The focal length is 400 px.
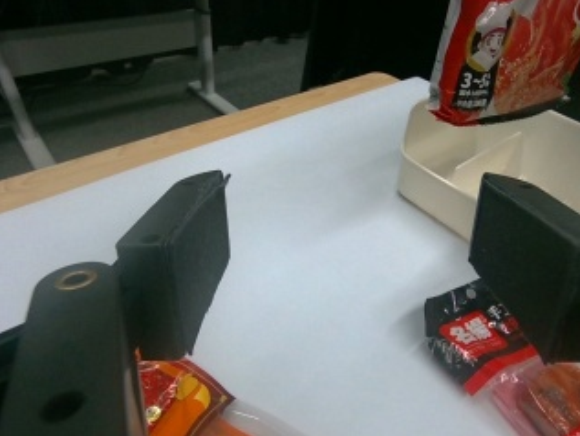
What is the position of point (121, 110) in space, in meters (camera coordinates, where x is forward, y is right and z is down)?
(1.835, -0.743, -0.477)

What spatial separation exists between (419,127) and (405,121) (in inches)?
6.29

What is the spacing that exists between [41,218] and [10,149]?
150.3 cm

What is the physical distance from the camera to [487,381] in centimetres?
24.1

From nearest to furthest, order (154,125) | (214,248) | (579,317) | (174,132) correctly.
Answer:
(579,317), (214,248), (174,132), (154,125)

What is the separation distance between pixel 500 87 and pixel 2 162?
1706 millimetres

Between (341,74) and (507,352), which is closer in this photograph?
(507,352)

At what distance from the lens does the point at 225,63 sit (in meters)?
2.302

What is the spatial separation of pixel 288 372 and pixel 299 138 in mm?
293

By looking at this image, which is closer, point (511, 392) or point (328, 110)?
point (511, 392)

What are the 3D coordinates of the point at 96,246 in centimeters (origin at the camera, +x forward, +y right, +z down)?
(32.7, -15.2, 2.2)

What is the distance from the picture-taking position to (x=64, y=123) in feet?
5.640

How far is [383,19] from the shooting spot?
144.1 cm

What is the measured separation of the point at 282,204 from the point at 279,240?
49 millimetres

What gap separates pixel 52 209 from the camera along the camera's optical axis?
1.170 feet

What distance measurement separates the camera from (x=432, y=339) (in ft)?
0.862

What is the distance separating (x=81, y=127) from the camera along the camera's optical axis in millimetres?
1706

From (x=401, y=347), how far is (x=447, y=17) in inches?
8.84

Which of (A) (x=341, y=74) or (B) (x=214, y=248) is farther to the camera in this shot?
(A) (x=341, y=74)

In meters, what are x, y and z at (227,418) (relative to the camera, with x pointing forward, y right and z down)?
(0.232, -0.035, 0.116)

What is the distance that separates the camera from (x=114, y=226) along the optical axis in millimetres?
345

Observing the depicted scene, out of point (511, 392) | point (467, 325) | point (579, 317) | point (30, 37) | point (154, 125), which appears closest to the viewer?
point (579, 317)

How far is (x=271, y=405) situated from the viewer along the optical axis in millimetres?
240
